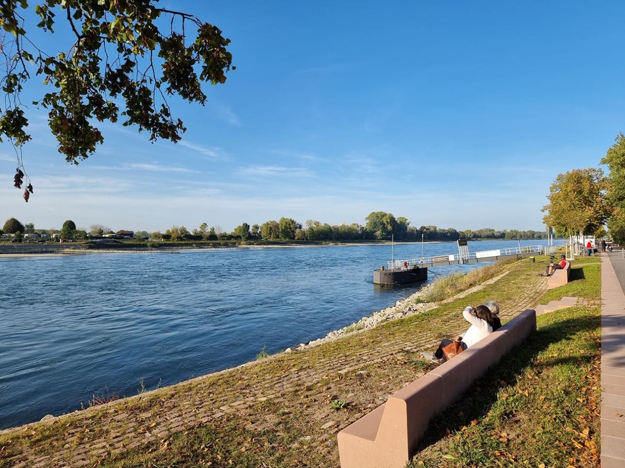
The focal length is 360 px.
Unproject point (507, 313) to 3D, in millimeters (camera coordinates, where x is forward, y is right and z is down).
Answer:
(11906, 6389, 2618)

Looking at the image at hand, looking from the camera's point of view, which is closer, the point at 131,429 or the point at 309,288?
the point at 131,429

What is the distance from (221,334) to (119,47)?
45.8 feet

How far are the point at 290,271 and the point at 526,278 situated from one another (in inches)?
1210

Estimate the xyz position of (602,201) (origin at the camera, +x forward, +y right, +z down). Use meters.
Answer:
(36.72, 29.32, -3.31)

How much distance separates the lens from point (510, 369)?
17.4 feet

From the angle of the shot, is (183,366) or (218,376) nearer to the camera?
(218,376)

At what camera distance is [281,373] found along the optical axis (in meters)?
7.74

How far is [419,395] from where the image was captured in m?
3.62

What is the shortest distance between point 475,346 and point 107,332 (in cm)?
1722

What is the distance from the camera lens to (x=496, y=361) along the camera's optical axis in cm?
548

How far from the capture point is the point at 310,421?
16.8ft

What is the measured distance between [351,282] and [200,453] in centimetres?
3244

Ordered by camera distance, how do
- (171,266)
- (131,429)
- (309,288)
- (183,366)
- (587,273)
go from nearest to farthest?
(131,429) → (183,366) → (587,273) → (309,288) → (171,266)

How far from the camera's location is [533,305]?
12734 mm

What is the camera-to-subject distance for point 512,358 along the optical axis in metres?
5.79

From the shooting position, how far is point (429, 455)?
349cm

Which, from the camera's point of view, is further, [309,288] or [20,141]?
[309,288]

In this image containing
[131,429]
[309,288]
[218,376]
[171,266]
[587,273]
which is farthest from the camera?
[171,266]

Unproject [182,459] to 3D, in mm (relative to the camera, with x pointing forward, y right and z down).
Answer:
(4395, -1571, 2734)

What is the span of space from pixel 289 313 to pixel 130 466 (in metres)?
16.7

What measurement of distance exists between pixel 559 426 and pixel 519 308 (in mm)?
10023

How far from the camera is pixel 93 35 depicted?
365cm
